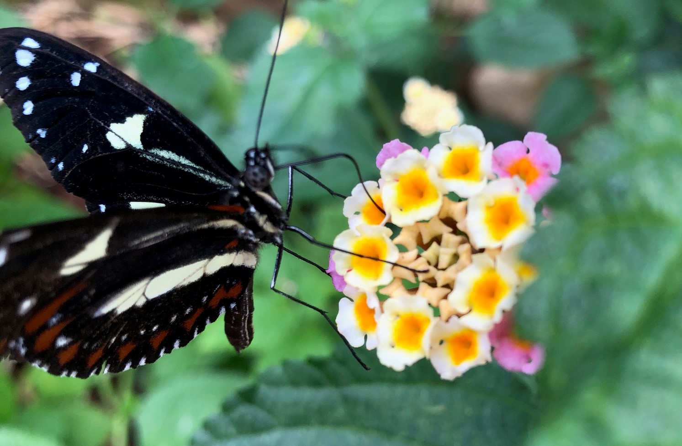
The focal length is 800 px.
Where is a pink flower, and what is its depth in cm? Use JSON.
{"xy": [528, 163], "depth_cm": 9.7}
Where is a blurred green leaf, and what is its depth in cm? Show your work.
Position in the image: (523, 38)
Edges: (467, 34), (576, 41)
Apparent size = sqrt((576 - 467)**2 + (41 - 34)**2) = 109 px
Actual size ~ 2.4 cm
Depth = focal length * actual size / apparent size = 800 * 2.4 / 109 = 17.6 cm
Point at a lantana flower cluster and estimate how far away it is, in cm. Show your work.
Position in the image: (443, 251)
Edges: (396, 370), (482, 132)
Apparent size = sqrt((482 - 396)**2 + (370 - 132)**2) = 253 px
Actual size ~ 2.9 cm
Depth = focal length * actual size / apparent size = 800 * 2.9 / 253 = 9.2 cm
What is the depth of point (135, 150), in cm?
12.1
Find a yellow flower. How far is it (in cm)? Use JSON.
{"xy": [410, 189], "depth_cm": 9.7}
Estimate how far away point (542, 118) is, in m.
0.18
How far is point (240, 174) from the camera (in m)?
0.13
